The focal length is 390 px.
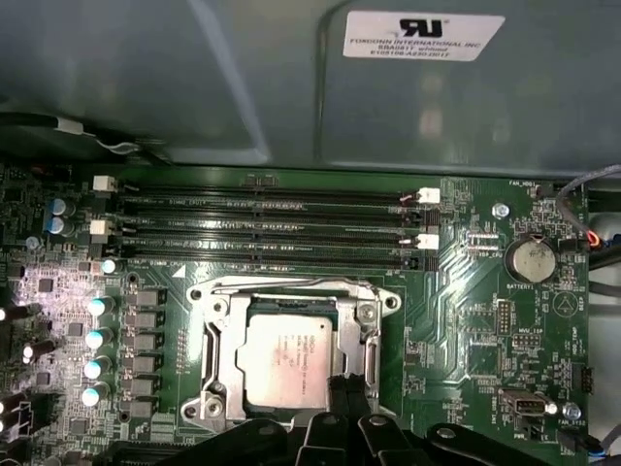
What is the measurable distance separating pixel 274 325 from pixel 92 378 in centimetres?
8.8

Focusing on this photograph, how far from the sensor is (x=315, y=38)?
0.267 feet

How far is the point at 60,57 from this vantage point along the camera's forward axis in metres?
0.103

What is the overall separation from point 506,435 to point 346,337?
0.091 meters

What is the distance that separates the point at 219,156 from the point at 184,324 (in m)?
0.083

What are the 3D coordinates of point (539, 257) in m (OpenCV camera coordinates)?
(0.109, 0.008, 0.179)

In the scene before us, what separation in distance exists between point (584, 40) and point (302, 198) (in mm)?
125

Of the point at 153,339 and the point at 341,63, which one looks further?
the point at 153,339

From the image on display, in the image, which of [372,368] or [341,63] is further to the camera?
[372,368]

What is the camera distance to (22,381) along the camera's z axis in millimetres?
185

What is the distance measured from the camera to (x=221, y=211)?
0.186m

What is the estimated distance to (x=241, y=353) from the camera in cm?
17.8

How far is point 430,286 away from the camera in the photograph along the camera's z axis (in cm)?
18.5

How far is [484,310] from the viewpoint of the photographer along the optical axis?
0.184 metres

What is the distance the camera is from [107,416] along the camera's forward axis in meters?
0.183

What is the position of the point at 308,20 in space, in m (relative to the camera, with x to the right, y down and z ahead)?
(0.000, -0.043, 0.075)
